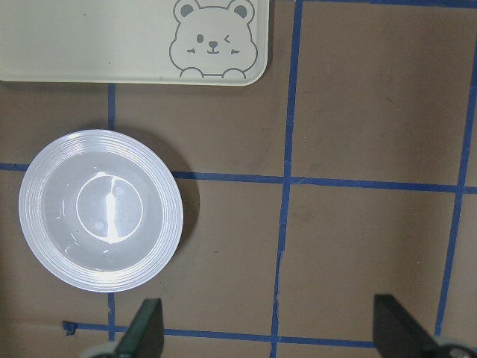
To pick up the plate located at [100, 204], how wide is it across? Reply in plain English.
roughly 8.7 inches

